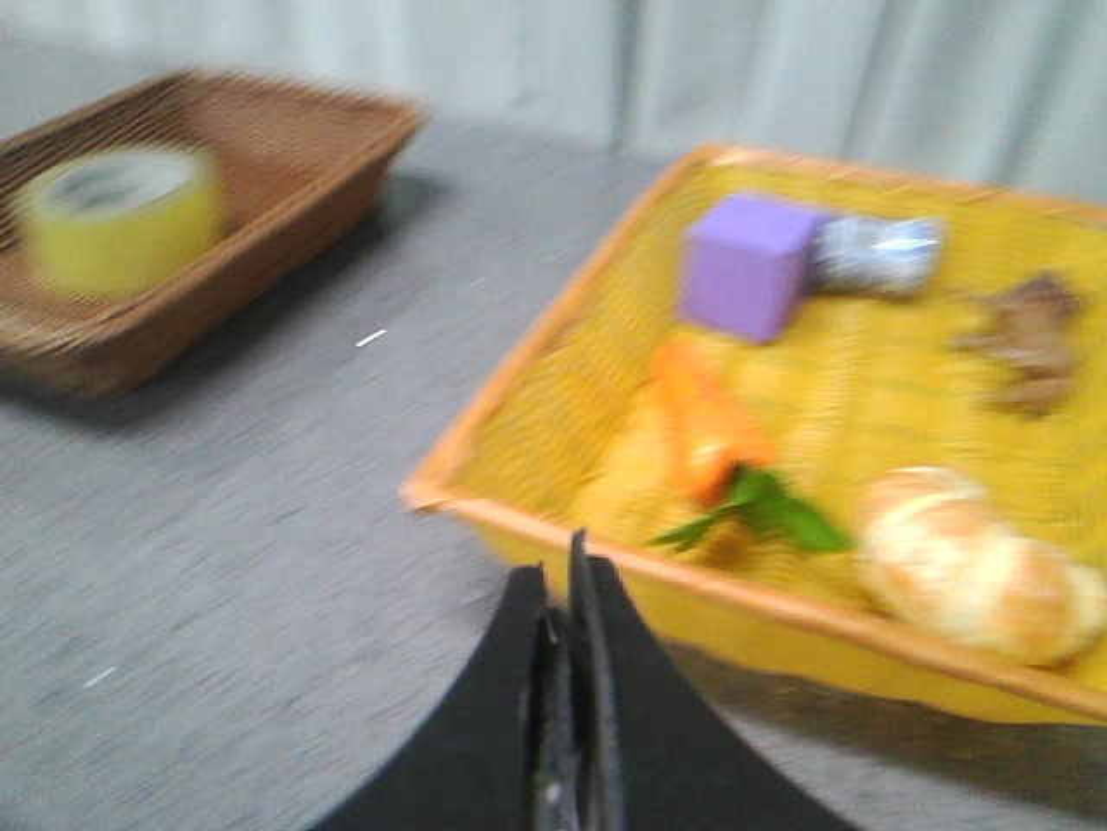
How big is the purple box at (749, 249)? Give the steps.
Physical span: about 8.4 cm
Opposite edges: (723, 329), (767, 198)
Apparent span = sqrt((767 - 723)^2 + (329 - 198)^2) = 138 px
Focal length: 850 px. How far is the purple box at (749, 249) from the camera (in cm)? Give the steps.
Depth = focal length * physical span / apparent span = 850 * 8.4 / 138 = 51.7 cm
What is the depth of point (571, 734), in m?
0.098
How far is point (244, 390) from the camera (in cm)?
48.5
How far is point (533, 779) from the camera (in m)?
0.069
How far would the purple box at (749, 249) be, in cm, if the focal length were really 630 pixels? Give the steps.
Depth = focal length * physical span / apparent span = 630 * 8.4 / 138 = 38.3 cm
